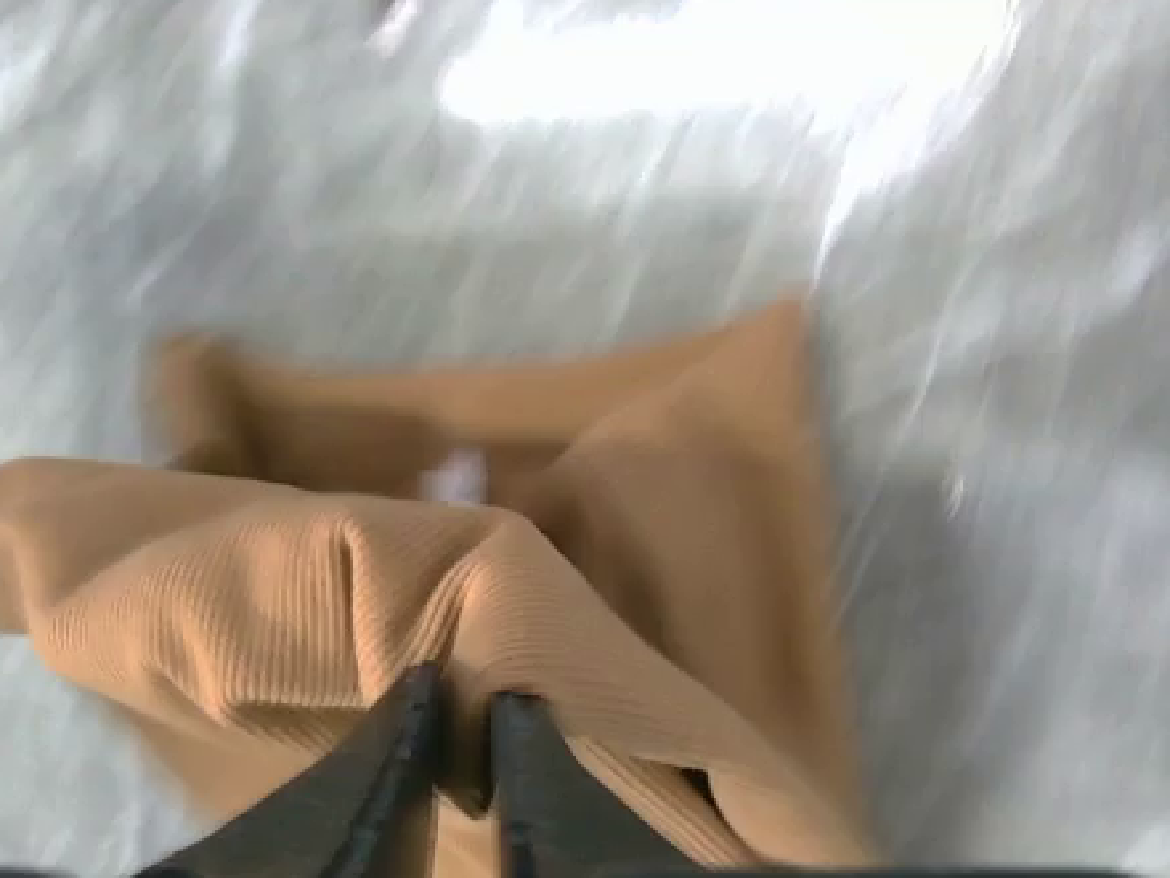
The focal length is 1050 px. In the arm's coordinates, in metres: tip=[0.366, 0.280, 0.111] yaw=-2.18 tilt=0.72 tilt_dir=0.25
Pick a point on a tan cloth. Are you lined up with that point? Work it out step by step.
Tan cloth: pixel (242, 598)
Going straight down, the gripper lands at: (468, 685)
Offset right in the picture ≈ -0.049 m
Offset up in the picture ≈ -0.001 m
Picture right, in the arm's axes = (cos(yaw), sin(yaw)) = (cos(-2.18), sin(-2.18)) = (-0.572, -0.820)
Picture up, in the arm's axes = (-sin(yaw), cos(yaw)) = (0.820, -0.572)
Move = offset right × picture right + offset up × picture up = -0.049 × (-0.572, -0.820) + (-0.001) × (0.820, -0.572) = (0.027, 0.041) m
Goal = tip + move = (0.366, 0.280) + (0.027, 0.041) = (0.393, 0.321) m
Distance to move = √(0.027² + 0.041²) = 0.049 m
Lined up (within 0.02 m)? 0.049 ≥ 0.02, so no
